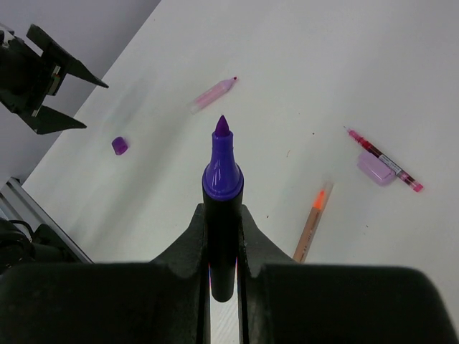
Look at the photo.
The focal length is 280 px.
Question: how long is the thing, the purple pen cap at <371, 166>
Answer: 4.7 cm

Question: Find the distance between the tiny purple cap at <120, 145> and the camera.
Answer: 54.0 cm

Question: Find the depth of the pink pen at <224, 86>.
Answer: 49.7 cm

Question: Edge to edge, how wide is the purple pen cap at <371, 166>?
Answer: 2.3 cm

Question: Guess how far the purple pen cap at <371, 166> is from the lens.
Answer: 34.0 cm

